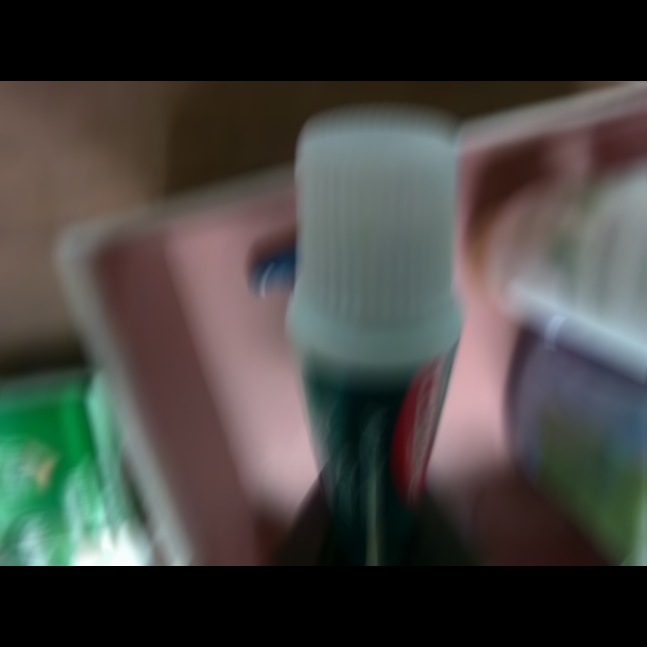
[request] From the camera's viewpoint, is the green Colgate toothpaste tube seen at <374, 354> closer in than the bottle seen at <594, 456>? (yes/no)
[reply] yes
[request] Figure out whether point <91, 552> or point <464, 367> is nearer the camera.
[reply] point <91, 552>
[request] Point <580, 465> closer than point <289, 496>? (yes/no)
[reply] yes
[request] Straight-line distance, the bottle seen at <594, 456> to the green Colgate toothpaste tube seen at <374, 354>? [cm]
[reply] ~15 cm
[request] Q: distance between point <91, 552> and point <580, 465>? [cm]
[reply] ~19 cm
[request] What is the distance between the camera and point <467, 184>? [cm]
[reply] ~20 cm
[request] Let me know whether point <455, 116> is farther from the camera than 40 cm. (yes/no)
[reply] no
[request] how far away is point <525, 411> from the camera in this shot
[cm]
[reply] ~20 cm
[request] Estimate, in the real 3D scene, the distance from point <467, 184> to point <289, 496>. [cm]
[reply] ~16 cm
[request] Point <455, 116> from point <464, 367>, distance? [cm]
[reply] ~11 cm
